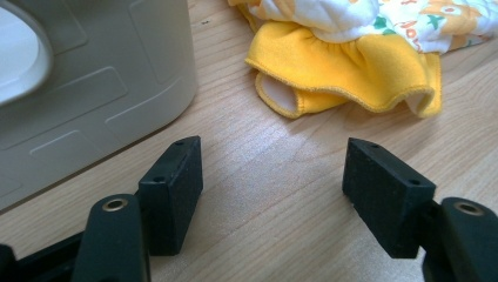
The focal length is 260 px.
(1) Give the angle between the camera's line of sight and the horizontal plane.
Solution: 60°
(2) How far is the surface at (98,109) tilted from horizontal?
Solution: 89°
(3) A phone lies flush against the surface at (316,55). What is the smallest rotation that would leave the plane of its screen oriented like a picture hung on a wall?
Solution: 83°
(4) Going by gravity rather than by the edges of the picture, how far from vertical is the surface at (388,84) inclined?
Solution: 17°
